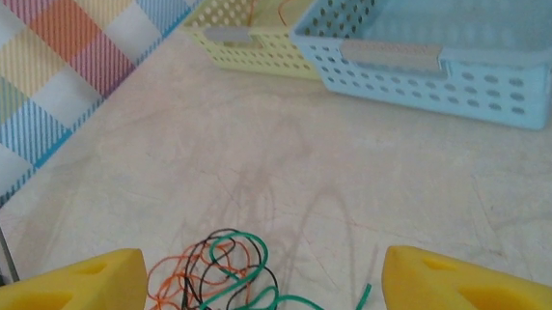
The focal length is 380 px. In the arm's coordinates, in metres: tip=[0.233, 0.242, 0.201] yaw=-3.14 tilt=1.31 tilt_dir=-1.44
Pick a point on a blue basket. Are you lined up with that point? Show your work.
Blue basket: pixel (442, 16)
Going straight down, the gripper lands: below the image
Gap right in the image ≈ 0.126 m
Gap up in the image ≈ 0.316 m
Image right, in the arm's axes = (cos(yaw), sin(yaw)) = (cos(-3.14), sin(-3.14)) = (-1.000, -0.002)
Image up, in the arm's axes = (-sin(yaw), cos(yaw)) = (0.002, -1.000)
Move = gap right × image right + gap up × image up = 0.126 × (-1.000, -0.002) + 0.316 × (0.002, -1.000) = (-0.125, -0.316) m
New position = tip + move = (0.233, 0.242) + (-0.125, -0.316) = (0.108, -0.074) m
Length of the move = √((-0.125)² + (-0.316)²) = 0.340 m
Lined up (within 0.02 m)? 0.340 ≥ 0.02, so no
